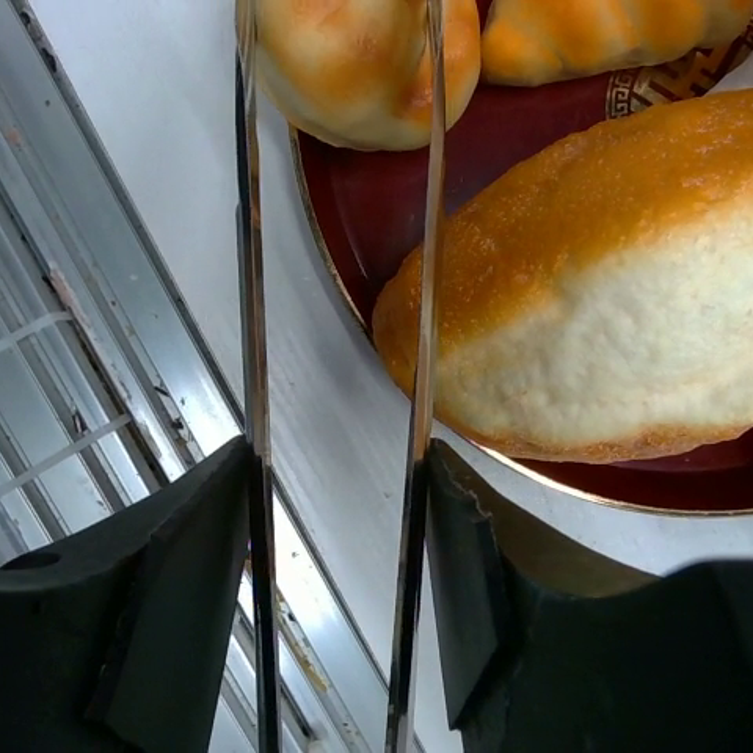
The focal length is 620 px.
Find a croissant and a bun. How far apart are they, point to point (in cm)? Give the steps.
Croissant: at (341, 63), depth ≈ 17.1 cm
Bun: at (651, 283), depth ≈ 13.9 cm
Offset across the image ≈ 9.8 cm
Depth offset = 17.1 − 13.9 = 3.2 cm
Distance = √(offset across the image² + depth offset²) = √(9.8² + 3.2²) = 10.3 cm
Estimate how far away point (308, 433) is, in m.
0.249
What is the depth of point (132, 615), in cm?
7.3
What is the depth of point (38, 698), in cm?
5.8
